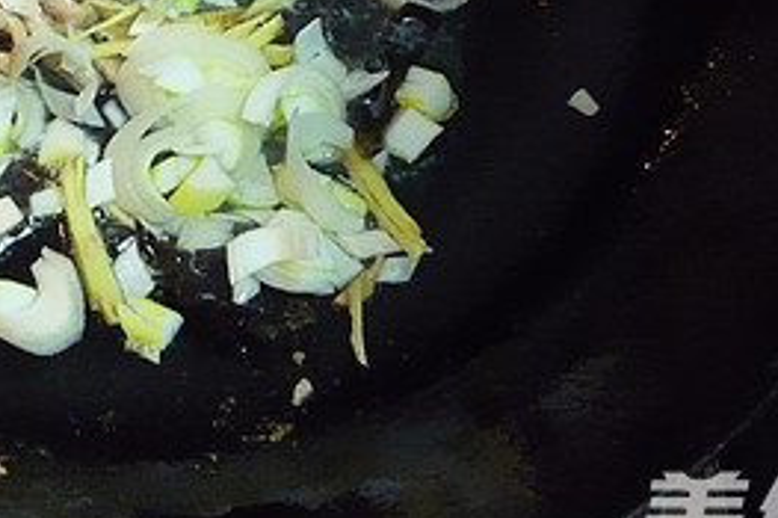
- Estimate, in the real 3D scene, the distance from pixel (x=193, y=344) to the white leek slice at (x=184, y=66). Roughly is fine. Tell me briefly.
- Around 53 millimetres.
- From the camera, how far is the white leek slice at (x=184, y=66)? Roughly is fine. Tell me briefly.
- 373 millimetres or so.
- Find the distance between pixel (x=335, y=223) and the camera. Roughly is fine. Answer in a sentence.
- It's 362 millimetres away.
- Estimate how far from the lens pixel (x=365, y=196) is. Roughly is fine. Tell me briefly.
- Somewhere near 367 millimetres.
